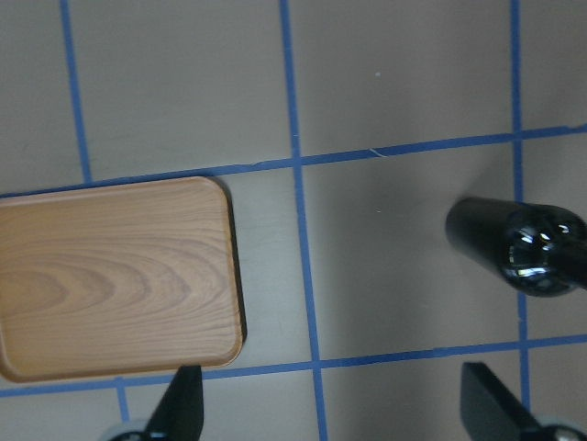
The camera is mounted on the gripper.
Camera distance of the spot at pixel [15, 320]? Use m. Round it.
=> 0.51 m.
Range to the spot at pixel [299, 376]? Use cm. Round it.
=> 51 cm.
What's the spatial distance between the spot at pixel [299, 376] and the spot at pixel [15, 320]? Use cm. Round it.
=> 35 cm.
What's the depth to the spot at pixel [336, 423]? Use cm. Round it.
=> 51 cm.
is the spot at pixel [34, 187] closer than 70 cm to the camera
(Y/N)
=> Y.
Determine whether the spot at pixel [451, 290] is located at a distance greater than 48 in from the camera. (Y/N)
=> N.
